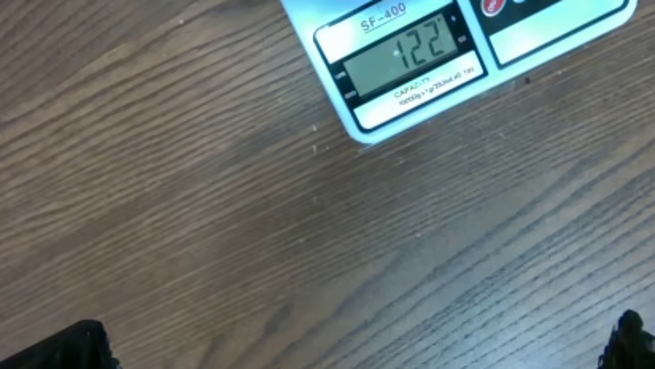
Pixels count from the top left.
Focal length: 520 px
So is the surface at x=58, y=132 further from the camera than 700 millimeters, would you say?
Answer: nope
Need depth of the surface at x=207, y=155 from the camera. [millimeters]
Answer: I'd estimate 285 millimeters.
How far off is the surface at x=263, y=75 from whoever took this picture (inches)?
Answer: Depth: 10.7 inches.
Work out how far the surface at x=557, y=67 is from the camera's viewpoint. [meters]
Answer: Somewhere near 0.255 meters.
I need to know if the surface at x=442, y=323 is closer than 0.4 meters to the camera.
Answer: yep
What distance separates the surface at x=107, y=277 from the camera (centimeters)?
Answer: Looks like 30.7 centimeters.
